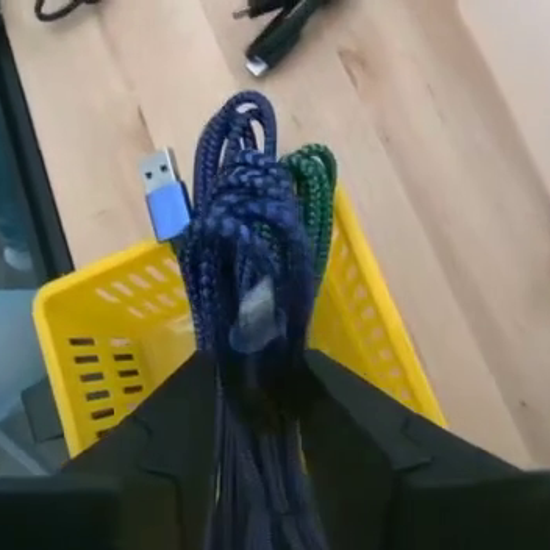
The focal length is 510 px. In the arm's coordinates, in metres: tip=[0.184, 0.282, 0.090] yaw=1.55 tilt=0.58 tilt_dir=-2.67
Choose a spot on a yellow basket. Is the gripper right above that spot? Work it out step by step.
Yellow basket: pixel (111, 311)
Spot straight below the gripper: (259, 371)
Offset right in the picture ≈ -0.074 m
Offset up in the picture ≈ 0.021 m
Picture right, in the arm's axes = (cos(yaw), sin(yaw)) = (cos(1.55), sin(1.55)) = (0.021, 1.000)
Picture up, in the arm's axes = (-sin(yaw), cos(yaw)) = (-1.000, 0.021)
Move = offset right × picture right + offset up × picture up = -0.074 × (0.021, 1.000) + 0.021 × (-1.000, 0.021) = (-0.023, -0.074) m
New position = tip + move = (0.184, 0.282) + (-0.023, -0.074) = (0.161, 0.208) m
Distance to move = √((-0.023)² + (-0.074)²) = 0.077 m
Lined up (within 0.02 m)? 0.077 ≥ 0.02, so no
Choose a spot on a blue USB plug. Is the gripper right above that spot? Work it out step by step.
Blue USB plug: pixel (167, 197)
Spot straight below the gripper: (259, 371)
Offset right in the picture ≈ -0.037 m
Offset up in the picture ≈ 0.054 m
Picture right, in the arm's axes = (cos(yaw), sin(yaw)) = (cos(1.55), sin(1.55)) = (0.021, 1.000)
Picture up, in the arm's axes = (-sin(yaw), cos(yaw)) = (-1.000, 0.021)
Move = offset right × picture right + offset up × picture up = -0.037 × (0.021, 1.000) + 0.054 × (-1.000, 0.021) = (-0.055, -0.036) m
New position = tip + move = (0.184, 0.282) + (-0.055, -0.036) = (0.129, 0.246) m
Distance to move = √((-0.055)² + (-0.036)²) = 0.066 m
Lined up (within 0.02 m)? 0.066 ≥ 0.02, so no
